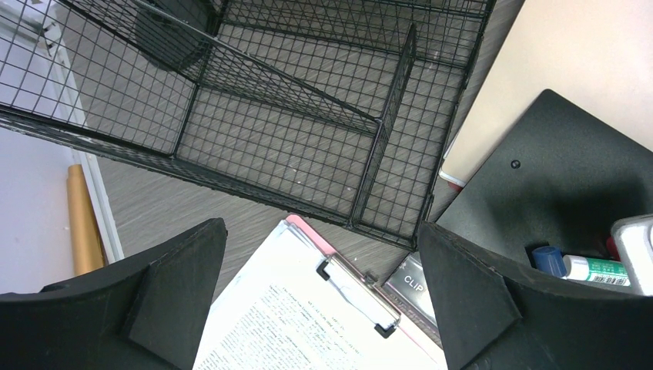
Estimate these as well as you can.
Question: Estimate how much forward motion is left before the fingertips draw level with the beige folder at column 577, row 50. [inches] Just the number.
Answer: 8.1

Question: Is the beige folder at column 577, row 50 on the left or right of the gripper as seen in the photo?
Answer: right

Question: How far to the left or right of where the gripper is pointing is the pink clipboard at column 409, row 327? [inches]
Answer: right: 3.3

Question: In this picture, how far from the camera is the pink clipboard at column 409, row 327? [inches] Just the number.
Answer: 12.7

